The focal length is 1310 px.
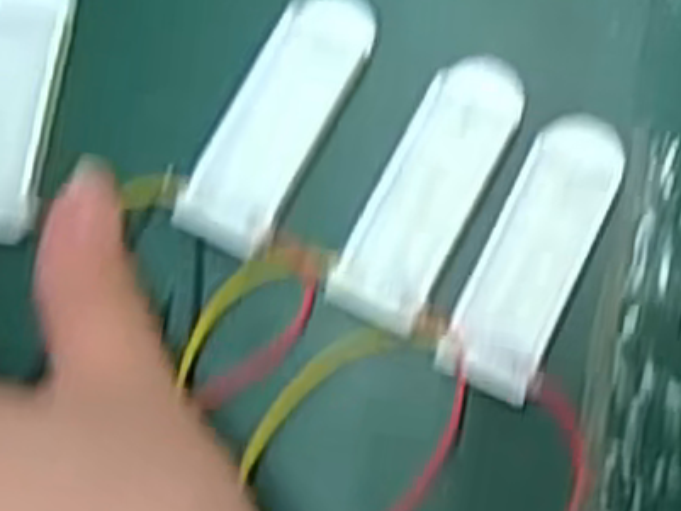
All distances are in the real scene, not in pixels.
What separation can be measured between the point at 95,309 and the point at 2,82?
0.196ft

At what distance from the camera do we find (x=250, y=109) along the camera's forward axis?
0.281 meters

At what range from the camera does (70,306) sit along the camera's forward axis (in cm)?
26.1

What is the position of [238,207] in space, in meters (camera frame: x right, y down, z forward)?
(-0.021, -0.010, 0.277)

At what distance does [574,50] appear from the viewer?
0.281m

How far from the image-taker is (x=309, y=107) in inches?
11.00

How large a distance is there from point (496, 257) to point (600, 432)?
4.1cm

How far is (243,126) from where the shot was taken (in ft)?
0.921

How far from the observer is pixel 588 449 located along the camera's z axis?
10.41 inches

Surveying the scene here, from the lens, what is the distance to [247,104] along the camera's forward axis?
0.282 m

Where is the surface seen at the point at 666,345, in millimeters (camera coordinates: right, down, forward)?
(67, 19, 267)

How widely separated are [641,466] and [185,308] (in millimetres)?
99

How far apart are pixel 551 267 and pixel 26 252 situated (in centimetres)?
11.1

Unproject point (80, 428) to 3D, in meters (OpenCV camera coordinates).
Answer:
(-0.045, 0.030, 0.234)

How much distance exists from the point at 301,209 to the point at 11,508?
92 millimetres

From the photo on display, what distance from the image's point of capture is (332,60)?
0.281 meters

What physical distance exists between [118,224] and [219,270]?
2.3 centimetres

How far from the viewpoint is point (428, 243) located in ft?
0.890
